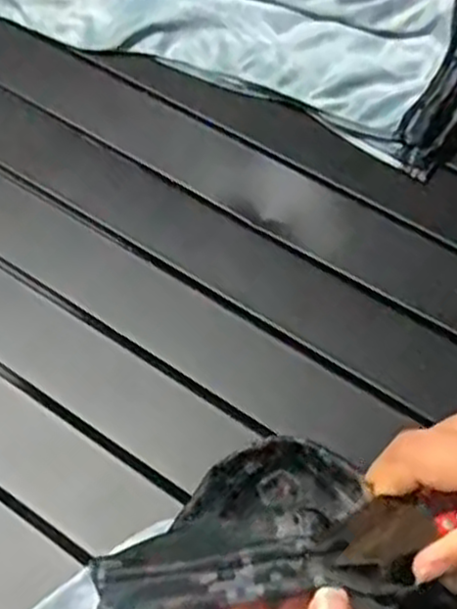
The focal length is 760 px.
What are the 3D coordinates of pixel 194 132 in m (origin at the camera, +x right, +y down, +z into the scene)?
(-0.025, -0.128, 0.570)

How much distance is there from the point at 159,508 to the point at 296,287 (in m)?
0.164

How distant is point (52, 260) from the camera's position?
1.710 feet

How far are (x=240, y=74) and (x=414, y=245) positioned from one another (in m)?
0.188

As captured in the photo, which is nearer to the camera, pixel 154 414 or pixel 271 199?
pixel 154 414

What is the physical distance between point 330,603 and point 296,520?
0.031 m

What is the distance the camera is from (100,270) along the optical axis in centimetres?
51.7

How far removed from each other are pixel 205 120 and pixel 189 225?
0.090 metres

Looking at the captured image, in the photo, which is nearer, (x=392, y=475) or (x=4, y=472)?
(x=392, y=475)

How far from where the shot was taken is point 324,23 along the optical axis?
0.565 meters

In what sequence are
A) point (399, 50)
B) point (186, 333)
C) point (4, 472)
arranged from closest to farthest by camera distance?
point (4, 472), point (186, 333), point (399, 50)

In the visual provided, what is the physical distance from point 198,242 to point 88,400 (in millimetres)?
132

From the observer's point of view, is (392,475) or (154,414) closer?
(392,475)

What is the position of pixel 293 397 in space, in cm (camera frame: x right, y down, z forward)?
(4.0, 5.7, 47.3)

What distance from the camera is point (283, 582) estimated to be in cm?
25.6

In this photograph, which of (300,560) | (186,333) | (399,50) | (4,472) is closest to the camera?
(300,560)

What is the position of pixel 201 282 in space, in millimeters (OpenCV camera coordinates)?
(-18, -15, 511)

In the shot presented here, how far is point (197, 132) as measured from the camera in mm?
570

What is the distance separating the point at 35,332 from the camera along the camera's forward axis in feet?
1.628

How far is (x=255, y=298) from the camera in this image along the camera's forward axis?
500 mm

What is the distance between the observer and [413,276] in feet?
1.638

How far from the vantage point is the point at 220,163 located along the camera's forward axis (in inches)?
21.79

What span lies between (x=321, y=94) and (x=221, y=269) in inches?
5.86
